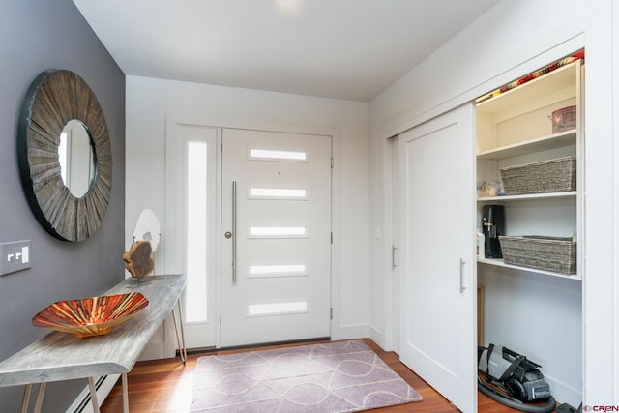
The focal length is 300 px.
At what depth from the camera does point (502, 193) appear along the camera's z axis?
7.55 ft

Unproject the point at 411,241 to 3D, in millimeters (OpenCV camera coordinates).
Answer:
(882, 301, 2572)

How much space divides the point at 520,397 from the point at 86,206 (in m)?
3.11

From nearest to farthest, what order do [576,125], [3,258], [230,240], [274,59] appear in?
1. [3,258]
2. [576,125]
3. [274,59]
4. [230,240]

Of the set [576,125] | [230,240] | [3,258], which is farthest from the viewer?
[230,240]

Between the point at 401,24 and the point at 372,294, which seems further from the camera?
the point at 372,294

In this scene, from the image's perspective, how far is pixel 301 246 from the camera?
3061 mm

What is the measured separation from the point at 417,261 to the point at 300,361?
1.33 m

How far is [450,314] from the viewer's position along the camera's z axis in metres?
2.13

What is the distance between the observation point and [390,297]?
113 inches

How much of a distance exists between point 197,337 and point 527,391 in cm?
264

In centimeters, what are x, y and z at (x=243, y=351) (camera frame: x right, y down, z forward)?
(-62, 137, 281)

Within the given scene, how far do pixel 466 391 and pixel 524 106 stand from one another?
7.19ft

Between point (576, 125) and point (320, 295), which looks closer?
point (576, 125)

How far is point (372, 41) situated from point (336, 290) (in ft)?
7.57

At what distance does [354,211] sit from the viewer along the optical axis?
322 cm

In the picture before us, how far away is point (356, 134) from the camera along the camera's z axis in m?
3.25

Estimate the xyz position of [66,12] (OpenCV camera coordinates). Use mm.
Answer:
(-1375, -1099, 1682)

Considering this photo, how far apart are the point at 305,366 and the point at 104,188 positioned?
6.86ft

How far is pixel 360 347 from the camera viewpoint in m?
2.89

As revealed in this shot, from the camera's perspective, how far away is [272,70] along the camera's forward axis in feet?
8.44

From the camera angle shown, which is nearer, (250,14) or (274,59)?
(250,14)

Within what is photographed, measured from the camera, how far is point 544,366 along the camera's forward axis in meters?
2.17
